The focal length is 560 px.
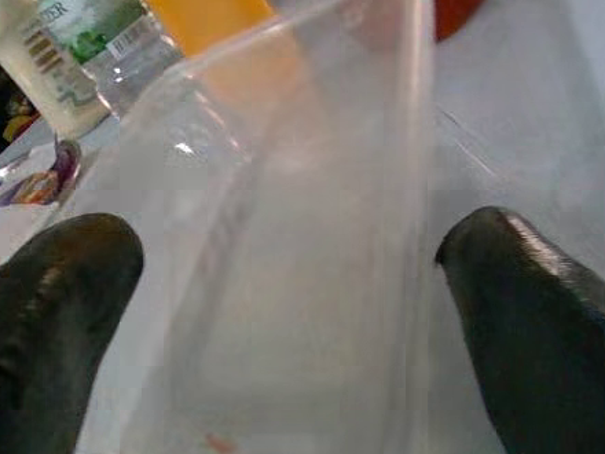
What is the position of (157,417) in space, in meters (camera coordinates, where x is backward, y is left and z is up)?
(-0.146, 0.038, -0.050)

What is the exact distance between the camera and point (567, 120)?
0.499 ft

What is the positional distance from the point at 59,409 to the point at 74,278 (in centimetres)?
1.8

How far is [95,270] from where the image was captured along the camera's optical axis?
0.276 feet

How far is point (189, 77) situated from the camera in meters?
0.20

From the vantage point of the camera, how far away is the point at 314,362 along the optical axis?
12.7 centimetres

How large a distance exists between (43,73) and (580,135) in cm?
34.6

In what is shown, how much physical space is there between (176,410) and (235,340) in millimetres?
24

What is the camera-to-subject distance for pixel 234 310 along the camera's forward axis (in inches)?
6.40

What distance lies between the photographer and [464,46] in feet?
0.67

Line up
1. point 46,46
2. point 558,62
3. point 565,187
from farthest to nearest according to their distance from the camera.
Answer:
point 46,46
point 558,62
point 565,187

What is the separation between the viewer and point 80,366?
0.251 feet

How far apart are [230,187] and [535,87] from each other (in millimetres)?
109

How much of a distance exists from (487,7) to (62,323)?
19.9 centimetres

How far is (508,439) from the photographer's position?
0.270 ft

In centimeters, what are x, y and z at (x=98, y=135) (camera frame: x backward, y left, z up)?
(-38.8, 14.6, 6.6)

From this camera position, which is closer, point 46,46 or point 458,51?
point 458,51

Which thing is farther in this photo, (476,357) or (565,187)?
(565,187)

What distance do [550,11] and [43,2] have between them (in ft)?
0.83

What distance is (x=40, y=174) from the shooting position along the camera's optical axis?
10.90 inches

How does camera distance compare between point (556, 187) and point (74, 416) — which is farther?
point (556, 187)

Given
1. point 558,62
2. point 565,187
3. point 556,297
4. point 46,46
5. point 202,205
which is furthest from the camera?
point 46,46

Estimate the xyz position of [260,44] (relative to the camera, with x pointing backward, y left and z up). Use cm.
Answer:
(-19.6, 1.5, 6.5)
